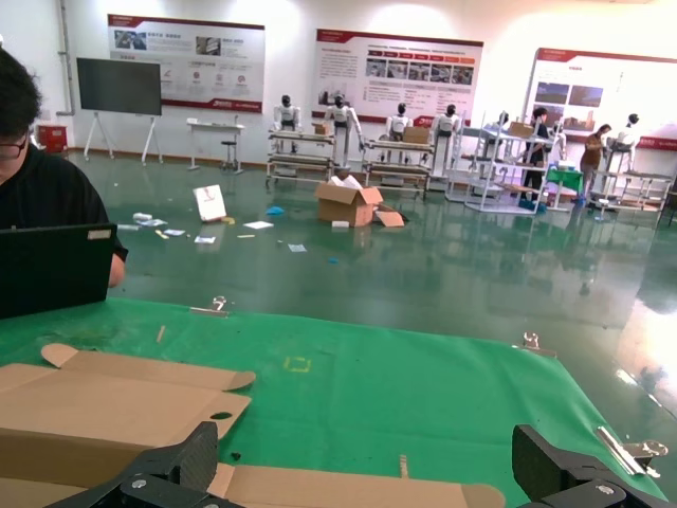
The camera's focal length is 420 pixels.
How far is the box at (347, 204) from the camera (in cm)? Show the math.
Actual size ≈ 59.0 cm
Edges: (319, 202), (373, 207)
Size in pixels = √((373 − 319)² + (207 − 202)²) = 54 px
Depth = focal length × actual size / size in pixels = 420 × 59.0 / 54 = 458.9 cm
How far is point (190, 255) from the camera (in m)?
3.217
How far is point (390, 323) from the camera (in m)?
2.489
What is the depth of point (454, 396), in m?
0.596
